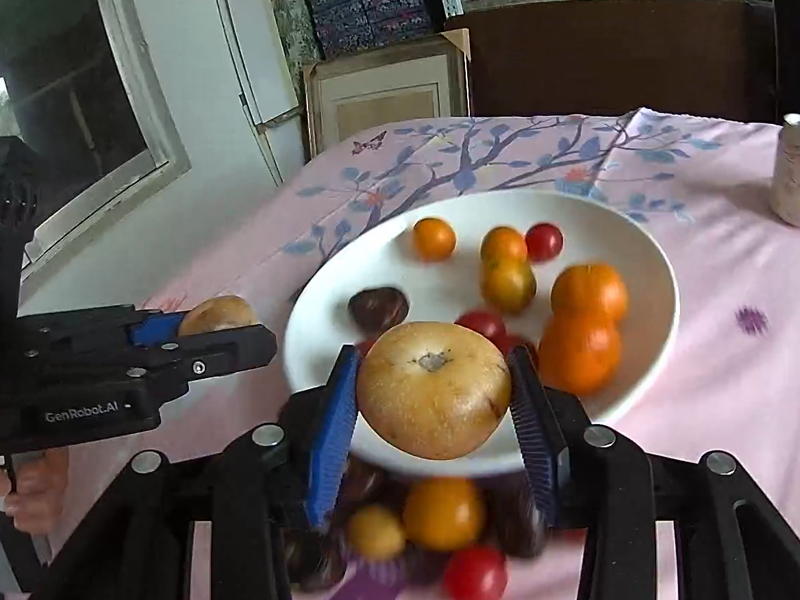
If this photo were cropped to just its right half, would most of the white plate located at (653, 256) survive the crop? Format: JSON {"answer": "yes"}
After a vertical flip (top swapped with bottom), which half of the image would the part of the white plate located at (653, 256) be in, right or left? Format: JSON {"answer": "right"}
